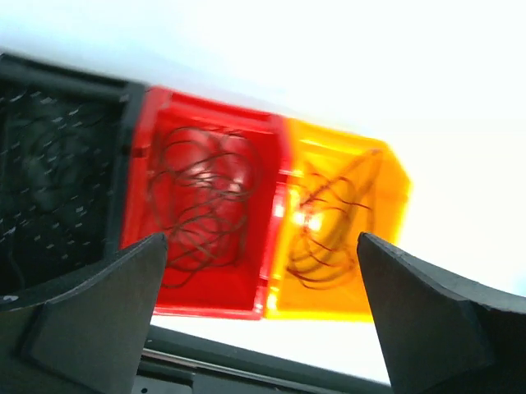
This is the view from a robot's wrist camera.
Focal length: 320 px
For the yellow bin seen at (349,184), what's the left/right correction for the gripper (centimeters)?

Close to 9.4 centimeters to the right.

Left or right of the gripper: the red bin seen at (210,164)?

For the red bin seen at (210,164), it's left.

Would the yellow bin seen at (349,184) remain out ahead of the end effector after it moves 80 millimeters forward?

Yes

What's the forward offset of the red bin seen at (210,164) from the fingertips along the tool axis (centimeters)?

Estimated 13.8 centimeters.

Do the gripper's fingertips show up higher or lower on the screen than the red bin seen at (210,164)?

In the photo, the gripper's fingertips appear lower than the red bin seen at (210,164).

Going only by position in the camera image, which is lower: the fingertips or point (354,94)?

The fingertips are lower in the camera image.

